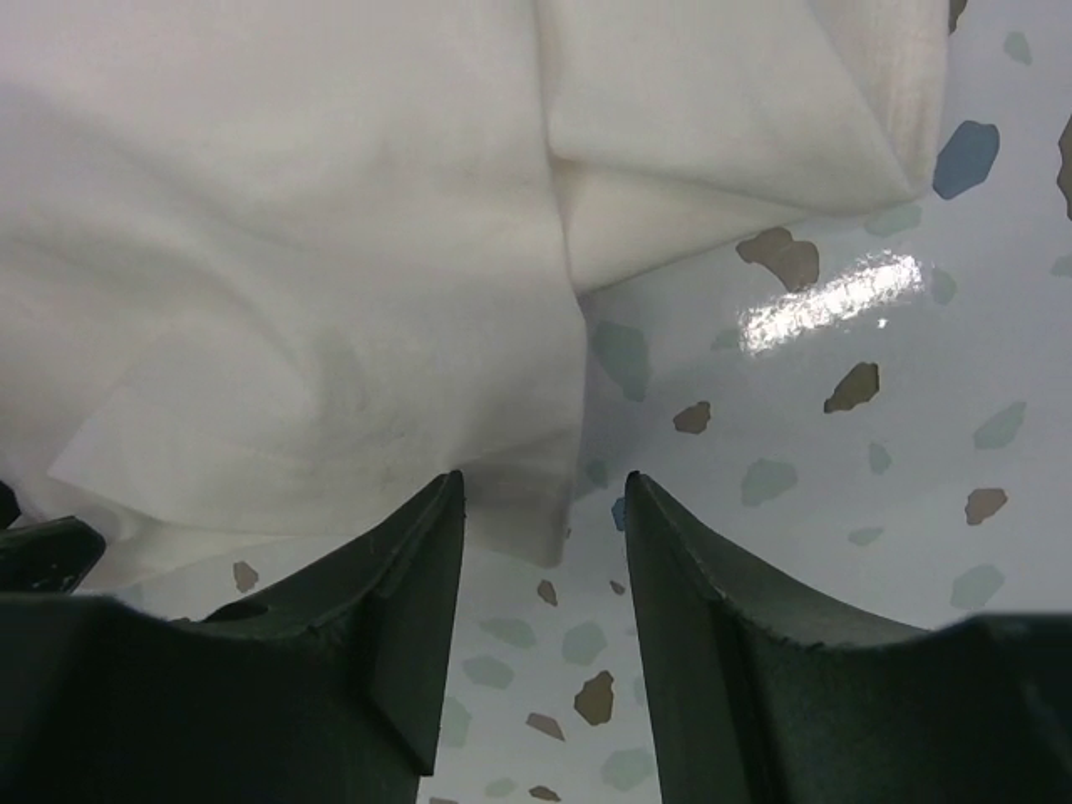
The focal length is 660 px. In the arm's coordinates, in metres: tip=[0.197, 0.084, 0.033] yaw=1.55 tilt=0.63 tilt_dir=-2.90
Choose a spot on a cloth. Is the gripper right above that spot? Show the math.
Cloth: pixel (262, 283)
Where the gripper would land: (550, 476)
Error right in the image ≈ -0.054 m
Error up in the image ≈ 0.047 m
Image right, in the arm's axes = (cos(yaw), sin(yaw)) = (cos(1.55), sin(1.55)) = (0.021, 1.000)
Image up, in the arm's axes = (-sin(yaw), cos(yaw)) = (-1.000, 0.021)
Move = error right × image right + error up × image up = -0.054 × (0.021, 1.000) + 0.047 × (-1.000, 0.021) = (-0.048, -0.053) m
Target = tip + move = (0.197, 0.084) + (-0.048, -0.053) = (0.149, 0.031) m
Length of the move = √((-0.048)² + (-0.053)²) = 0.072 m
Lined up (within 0.02 m)? 0.072 ≥ 0.02, so no
